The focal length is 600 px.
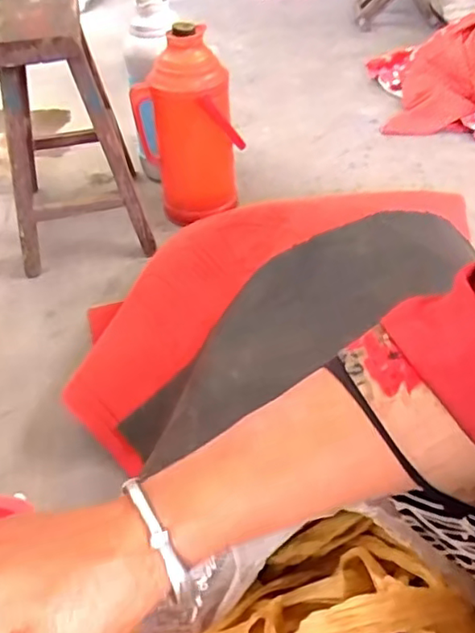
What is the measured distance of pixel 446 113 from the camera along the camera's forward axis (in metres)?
1.597

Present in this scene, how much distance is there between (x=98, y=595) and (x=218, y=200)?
107.9cm

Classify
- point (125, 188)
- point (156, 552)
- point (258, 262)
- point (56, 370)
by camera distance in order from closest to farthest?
point (156, 552)
point (258, 262)
point (56, 370)
point (125, 188)

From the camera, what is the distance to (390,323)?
308 mm

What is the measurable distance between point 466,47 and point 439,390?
1.610 m

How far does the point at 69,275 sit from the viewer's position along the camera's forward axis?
115.4 centimetres

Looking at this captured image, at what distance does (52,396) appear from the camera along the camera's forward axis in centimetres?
94.7

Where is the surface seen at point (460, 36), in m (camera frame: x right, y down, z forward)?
(0.611, -0.766, 1.609)

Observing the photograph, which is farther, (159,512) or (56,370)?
(56,370)

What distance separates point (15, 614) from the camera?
9.24 inches

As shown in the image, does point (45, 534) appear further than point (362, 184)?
No

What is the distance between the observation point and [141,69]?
1.253 metres

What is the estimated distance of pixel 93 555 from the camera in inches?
9.81

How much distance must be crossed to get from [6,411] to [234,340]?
0.421 metres

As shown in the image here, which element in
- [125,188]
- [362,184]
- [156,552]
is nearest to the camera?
[156,552]

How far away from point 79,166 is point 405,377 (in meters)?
1.277

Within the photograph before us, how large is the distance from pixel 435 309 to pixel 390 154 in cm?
128.2

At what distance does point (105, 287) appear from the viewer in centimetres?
112.5

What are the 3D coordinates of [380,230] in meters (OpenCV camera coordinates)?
(0.198, -0.119, 0.823)

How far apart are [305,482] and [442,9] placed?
2487 millimetres

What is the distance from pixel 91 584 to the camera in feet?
0.798

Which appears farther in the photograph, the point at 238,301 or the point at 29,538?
the point at 238,301

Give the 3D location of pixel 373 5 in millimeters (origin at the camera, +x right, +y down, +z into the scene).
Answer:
(536, -1229, 2316)
